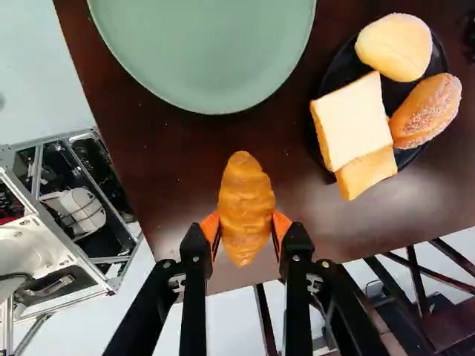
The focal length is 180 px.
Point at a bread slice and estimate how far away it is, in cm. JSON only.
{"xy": [350, 118], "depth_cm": 24.8}
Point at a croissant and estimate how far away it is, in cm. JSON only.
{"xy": [246, 200], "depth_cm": 15.8}
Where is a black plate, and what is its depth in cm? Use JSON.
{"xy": [346, 68], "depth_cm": 25.3}
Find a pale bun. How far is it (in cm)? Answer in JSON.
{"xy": [395, 44], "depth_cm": 20.9}
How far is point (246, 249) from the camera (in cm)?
17.9
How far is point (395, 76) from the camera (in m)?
0.242
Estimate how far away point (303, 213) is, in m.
0.354
